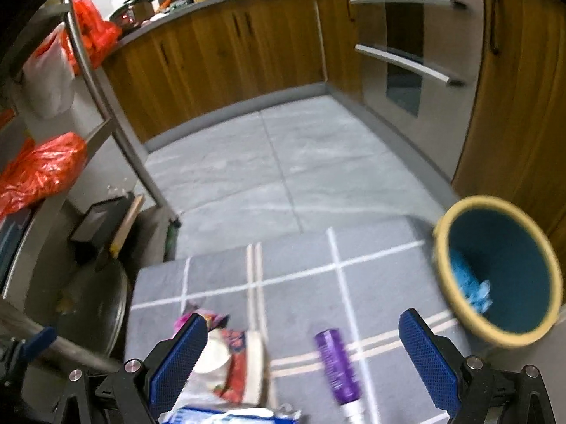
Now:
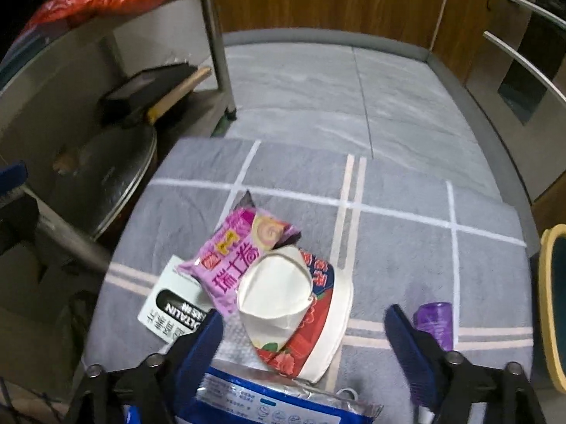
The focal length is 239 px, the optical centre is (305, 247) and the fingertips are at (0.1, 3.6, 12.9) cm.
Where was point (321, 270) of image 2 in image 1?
[237, 337]
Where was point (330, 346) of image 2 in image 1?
[256, 381]
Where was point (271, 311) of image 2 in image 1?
[209, 368]
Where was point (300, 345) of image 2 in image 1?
[236, 384]
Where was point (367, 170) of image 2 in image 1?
[262, 253]
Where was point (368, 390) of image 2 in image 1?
[299, 402]
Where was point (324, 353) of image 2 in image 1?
[254, 385]
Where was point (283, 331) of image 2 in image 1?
[219, 377]
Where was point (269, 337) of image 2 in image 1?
[214, 382]
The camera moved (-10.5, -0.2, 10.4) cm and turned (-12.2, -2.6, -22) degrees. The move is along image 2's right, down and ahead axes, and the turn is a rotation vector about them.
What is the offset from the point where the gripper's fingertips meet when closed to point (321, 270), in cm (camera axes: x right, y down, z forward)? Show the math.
Same point in image 1: (237, 337)
Lens distortion: too large to triangulate
Depth by eye ≈ 17.4 cm
Right of the camera = (x - centre x) × depth / focal length = (321 - 305) × 17.4 / 239 = 1.2 cm
Down from the camera = (y - centre y) × depth / focal length = (270 - 247) × 17.4 / 239 = 1.7 cm
Offset = (right, down, depth) - fingertips = (1.2, 1.7, 17.4) - (0.1, 3.6, 12.9) = (1.1, -1.9, 4.5) cm
Between the fingers? no
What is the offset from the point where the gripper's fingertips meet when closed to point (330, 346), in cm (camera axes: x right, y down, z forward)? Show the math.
Same point in image 1: (256, 381)
Lens distortion: too large to triangulate
Depth by eye ≈ 16.1 cm
Right of the camera ≈ 1.8 cm
Down from the camera ≈ 7.1 cm
Offset = (right, down, depth) - fingertips = (1.8, 7.1, 16.1) - (0.1, 3.6, 12.9) = (1.7, 3.5, 3.2) cm
Between the fingers? no
